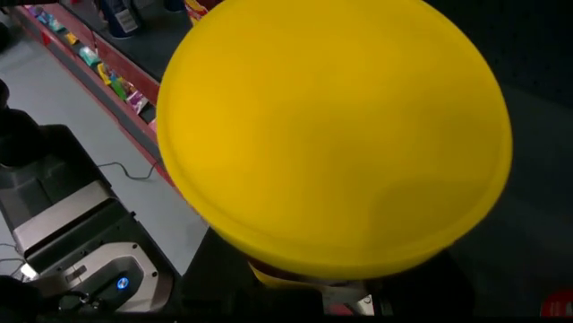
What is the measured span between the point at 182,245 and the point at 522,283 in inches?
46.20

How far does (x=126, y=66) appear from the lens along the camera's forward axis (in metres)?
0.501

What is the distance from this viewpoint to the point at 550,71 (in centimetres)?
34.0

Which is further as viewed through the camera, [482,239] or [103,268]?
[103,268]

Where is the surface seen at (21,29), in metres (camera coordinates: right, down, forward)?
(-1.836, -0.922, 2.050)

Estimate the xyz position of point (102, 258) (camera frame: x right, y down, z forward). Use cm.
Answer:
(-26.5, 14.2, 42.7)

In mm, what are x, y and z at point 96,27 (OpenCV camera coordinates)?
(-369, -263, 574)

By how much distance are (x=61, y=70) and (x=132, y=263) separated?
192.8 cm

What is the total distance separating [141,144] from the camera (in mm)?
1421

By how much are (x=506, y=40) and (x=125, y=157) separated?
152.7 cm

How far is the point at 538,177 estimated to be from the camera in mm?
298

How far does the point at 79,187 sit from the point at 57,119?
147.7 cm

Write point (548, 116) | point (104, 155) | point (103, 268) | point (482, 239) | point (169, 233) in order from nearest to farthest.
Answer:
point (482, 239) → point (548, 116) → point (103, 268) → point (169, 233) → point (104, 155)

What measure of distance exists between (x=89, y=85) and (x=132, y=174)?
66.6 cm

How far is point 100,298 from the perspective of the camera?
40.3cm

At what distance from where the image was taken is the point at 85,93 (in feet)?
5.540

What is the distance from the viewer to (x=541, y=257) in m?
0.258

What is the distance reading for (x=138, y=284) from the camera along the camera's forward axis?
16.40 inches

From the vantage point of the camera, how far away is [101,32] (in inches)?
21.96

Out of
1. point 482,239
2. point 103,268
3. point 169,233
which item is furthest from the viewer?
point 169,233

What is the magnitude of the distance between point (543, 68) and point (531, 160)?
0.394 ft

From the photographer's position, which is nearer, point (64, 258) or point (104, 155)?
point (64, 258)

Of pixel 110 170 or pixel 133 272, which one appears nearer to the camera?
pixel 133 272
